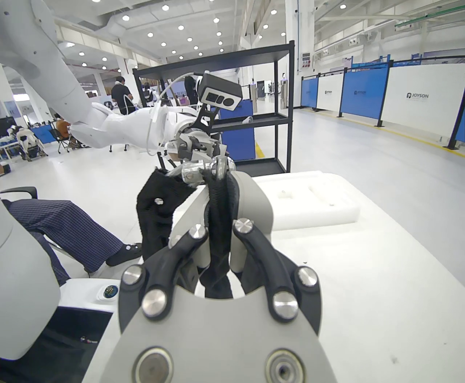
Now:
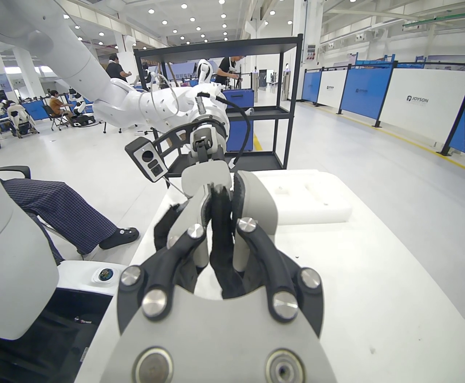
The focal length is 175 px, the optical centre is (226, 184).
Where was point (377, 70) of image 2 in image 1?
[373, 71]
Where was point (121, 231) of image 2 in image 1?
[127, 247]
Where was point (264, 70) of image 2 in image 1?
[262, 81]
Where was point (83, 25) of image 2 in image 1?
[87, 52]
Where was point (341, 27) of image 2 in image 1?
[334, 33]
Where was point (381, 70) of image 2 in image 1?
[378, 70]
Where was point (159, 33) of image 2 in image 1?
[159, 54]
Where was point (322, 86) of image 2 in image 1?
[320, 91]
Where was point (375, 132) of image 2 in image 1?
[378, 132]
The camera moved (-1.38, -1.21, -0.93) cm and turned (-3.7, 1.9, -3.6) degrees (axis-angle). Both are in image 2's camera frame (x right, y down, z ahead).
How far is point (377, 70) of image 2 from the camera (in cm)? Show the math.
Match in image 1: (373, 71)
Lens distortion: too large to triangulate
Estimated depth: about 281.2 cm
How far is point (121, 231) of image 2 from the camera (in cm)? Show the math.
Match in image 1: (127, 247)
Lens distortion: small
Without the rotation = (127, 247) rotated by (3.7, -1.9, 3.6) degrees = (118, 229)
Shift in x = 118 - 121 = -3 px, too small to triangulate
Estimated depth: about 101.2 cm
